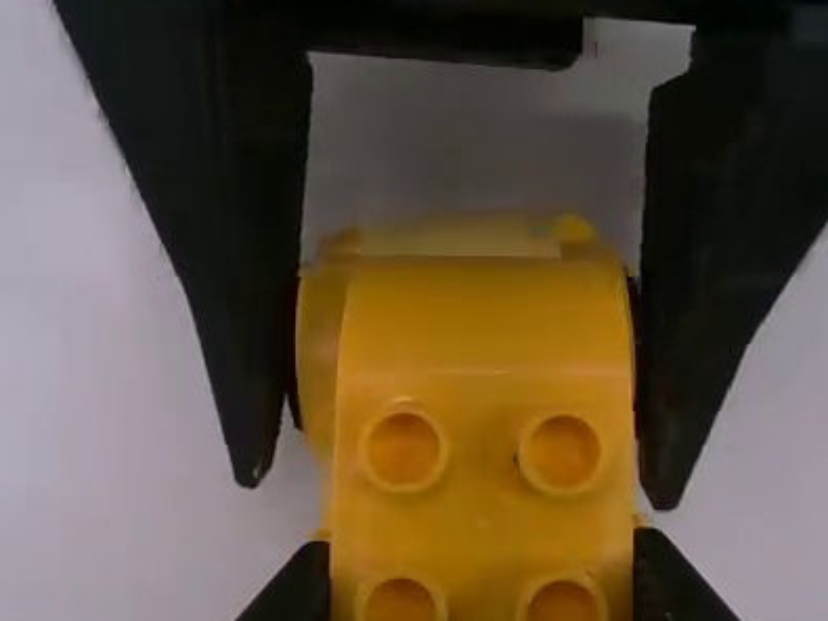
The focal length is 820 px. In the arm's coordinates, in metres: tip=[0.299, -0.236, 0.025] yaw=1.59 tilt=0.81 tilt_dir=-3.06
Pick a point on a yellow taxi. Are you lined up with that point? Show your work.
Yellow taxi: pixel (483, 508)
Where the gripper would land if it went straight down: (483, 582)
Offset right in the picture ≈ 0.001 m
Offset up in the picture ≈ 0.008 m
Picture right, in the arm's axes = (cos(yaw), sin(yaw)) = (cos(1.59), sin(1.59)) = (-0.019, 1.000)
Picture up, in the arm's axes = (-sin(yaw), cos(yaw)) = (-1.000, -0.019)
Move = offset right × picture right + offset up × picture up = 0.001 × (-0.019, 1.000) + 0.008 × (-1.000, -0.019) = (-0.008, 0.001) m
Goal = tip + move = (0.299, -0.236) + (-0.008, 0.001) = (0.291, -0.235) m
Distance to move = √((-0.008)² + 0.001²) = 0.008 m
Lined up (within 0.02 m)? 0.008 < 0.02, so yes
